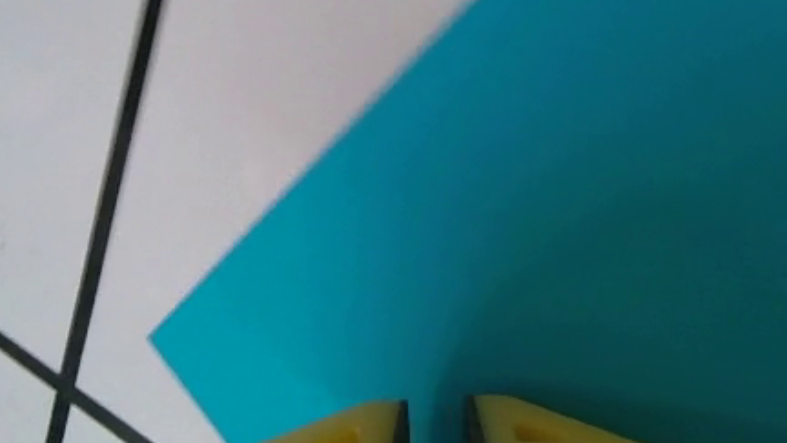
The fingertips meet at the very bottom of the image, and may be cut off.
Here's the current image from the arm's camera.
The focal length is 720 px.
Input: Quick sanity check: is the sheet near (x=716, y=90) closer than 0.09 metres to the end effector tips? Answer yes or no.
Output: Yes.
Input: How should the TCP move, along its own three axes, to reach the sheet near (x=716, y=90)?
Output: 0.030 metres to the right, 0.045 metres up, 0.005 metres forward.
